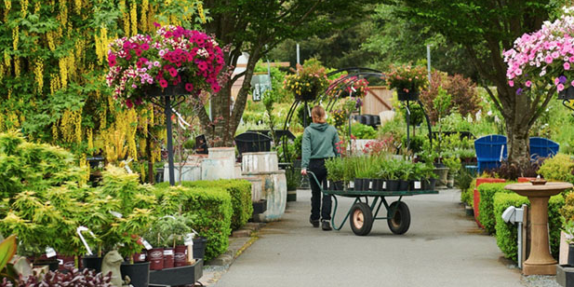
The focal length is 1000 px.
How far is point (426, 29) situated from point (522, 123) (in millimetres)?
3617

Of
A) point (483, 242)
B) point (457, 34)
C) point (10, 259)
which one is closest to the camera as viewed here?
point (10, 259)

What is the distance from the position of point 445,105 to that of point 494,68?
26.4 ft

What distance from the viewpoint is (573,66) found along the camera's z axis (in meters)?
8.78

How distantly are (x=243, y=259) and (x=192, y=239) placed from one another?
3005mm

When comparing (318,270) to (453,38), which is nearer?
(318,270)

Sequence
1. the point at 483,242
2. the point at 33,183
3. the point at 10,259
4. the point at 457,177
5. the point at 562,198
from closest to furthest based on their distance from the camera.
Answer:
the point at 10,259 < the point at 33,183 < the point at 562,198 < the point at 483,242 < the point at 457,177

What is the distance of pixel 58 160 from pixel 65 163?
4.4 inches

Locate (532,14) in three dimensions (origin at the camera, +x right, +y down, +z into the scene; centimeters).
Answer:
(400, -210, 1613)

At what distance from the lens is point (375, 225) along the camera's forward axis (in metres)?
15.3

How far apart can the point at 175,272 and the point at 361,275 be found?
2.68 m

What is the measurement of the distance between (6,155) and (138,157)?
6.72 metres

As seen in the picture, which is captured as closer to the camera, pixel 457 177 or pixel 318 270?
pixel 318 270

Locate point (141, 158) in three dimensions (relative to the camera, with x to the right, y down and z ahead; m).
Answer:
(-1.91, 0.20, 13.50)

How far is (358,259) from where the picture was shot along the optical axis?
11151 mm

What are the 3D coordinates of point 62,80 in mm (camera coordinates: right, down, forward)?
(-2682, -754, 12308)

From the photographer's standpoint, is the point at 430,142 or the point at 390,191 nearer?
the point at 390,191

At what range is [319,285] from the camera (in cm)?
932

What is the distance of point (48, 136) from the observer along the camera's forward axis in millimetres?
12480

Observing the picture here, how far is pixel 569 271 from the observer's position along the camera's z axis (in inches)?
299

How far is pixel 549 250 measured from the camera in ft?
32.7

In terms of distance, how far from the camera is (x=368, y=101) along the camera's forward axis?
40.1 meters

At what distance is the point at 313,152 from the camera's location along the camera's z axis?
15052 mm
